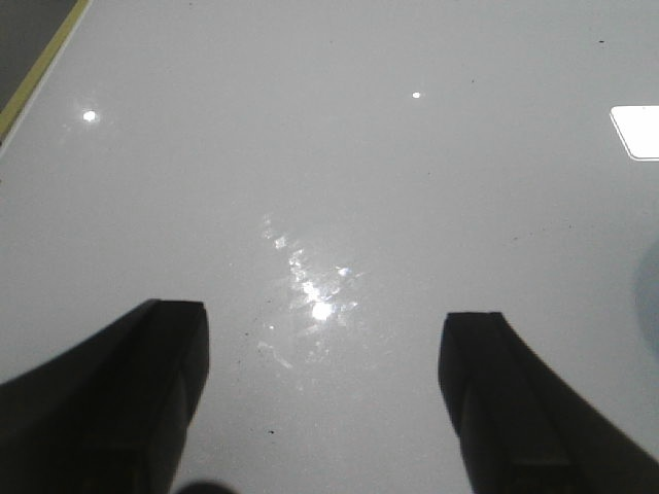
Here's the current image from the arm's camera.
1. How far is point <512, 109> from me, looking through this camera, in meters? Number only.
0.501
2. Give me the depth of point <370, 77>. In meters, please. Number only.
0.545
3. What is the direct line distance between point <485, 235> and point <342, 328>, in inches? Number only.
5.5
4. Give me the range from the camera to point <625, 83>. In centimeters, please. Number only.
51.9
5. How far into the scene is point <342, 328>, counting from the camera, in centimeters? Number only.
35.9
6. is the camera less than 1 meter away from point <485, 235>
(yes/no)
yes
